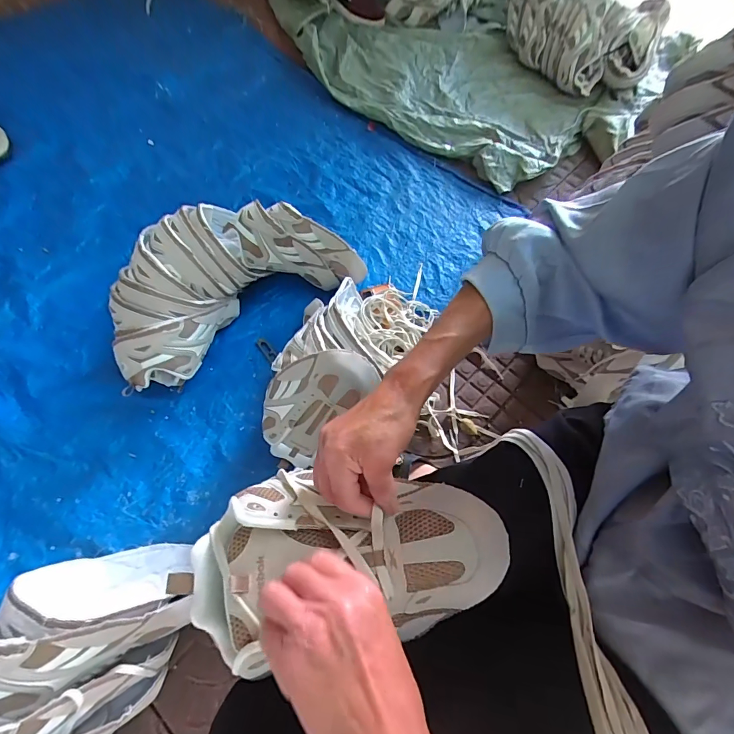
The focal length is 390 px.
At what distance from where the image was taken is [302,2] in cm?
117.2

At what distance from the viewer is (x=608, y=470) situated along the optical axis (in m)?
0.33

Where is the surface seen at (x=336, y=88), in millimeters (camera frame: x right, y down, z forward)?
(-89, -820, 1162)

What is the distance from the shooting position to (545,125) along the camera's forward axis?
1.16 metres

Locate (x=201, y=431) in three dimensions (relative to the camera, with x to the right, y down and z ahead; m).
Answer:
(-0.298, 0.115, 0.709)

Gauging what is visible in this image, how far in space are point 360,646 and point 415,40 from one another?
1575mm

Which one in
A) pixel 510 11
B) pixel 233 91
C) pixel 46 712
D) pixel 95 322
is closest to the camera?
pixel 46 712

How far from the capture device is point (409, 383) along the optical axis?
0.30 metres

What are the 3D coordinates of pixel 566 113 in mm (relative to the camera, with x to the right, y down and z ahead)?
(599, -761, 1185)

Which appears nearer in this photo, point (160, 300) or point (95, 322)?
point (160, 300)

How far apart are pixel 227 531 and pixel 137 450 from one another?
462 mm

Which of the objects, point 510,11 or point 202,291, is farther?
point 510,11

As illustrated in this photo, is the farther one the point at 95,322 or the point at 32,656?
the point at 95,322

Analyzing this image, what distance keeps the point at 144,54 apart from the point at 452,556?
142.2 centimetres

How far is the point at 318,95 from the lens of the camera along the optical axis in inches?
45.10

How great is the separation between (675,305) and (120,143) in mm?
1251

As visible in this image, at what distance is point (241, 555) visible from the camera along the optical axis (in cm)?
30.1

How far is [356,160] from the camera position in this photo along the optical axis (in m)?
1.04

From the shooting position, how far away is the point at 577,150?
1100 mm

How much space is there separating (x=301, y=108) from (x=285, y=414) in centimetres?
94.1

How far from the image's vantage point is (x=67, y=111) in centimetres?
100.4

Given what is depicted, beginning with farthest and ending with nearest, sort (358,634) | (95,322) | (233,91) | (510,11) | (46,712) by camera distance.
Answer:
(510,11) → (233,91) → (95,322) → (46,712) → (358,634)

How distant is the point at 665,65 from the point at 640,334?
150.5 cm
